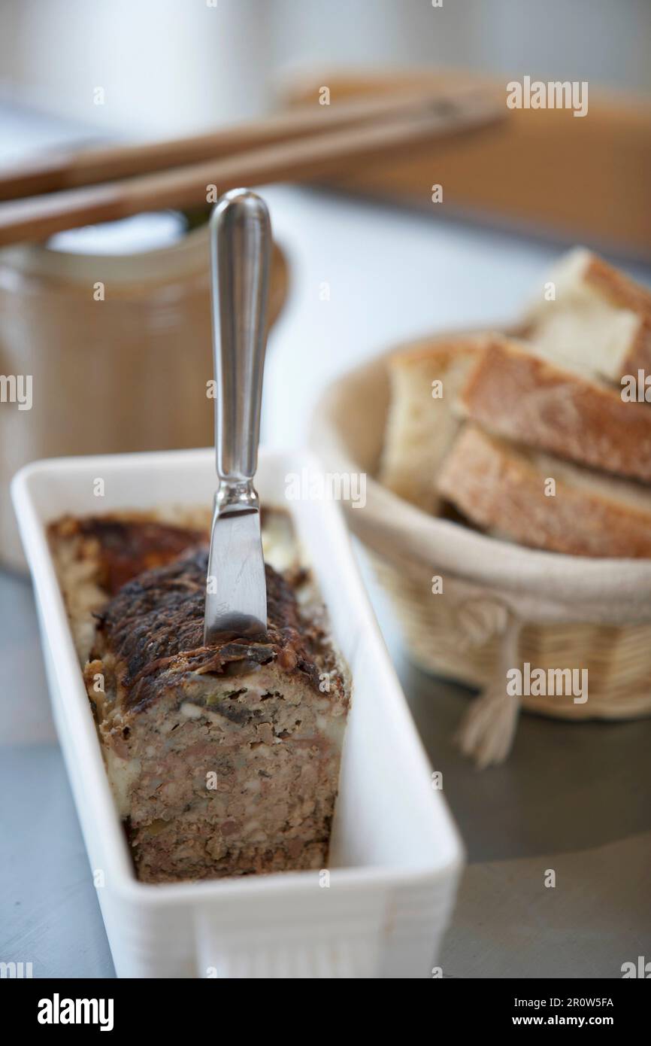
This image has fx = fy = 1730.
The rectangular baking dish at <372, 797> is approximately 10 cm in width.
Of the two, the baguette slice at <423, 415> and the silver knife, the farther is the baguette slice.
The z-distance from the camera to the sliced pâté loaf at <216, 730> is 53 cm.
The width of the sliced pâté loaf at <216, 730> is 8 cm.
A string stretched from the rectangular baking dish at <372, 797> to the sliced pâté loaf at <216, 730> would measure 5 cm.
